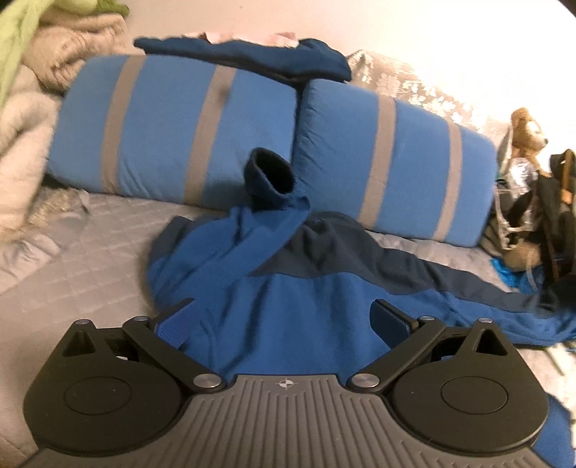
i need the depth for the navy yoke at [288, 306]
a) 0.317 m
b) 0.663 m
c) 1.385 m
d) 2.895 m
a) 0.317 m
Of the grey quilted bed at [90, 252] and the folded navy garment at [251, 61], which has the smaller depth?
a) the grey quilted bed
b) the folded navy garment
a) the grey quilted bed
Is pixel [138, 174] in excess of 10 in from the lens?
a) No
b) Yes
b) Yes
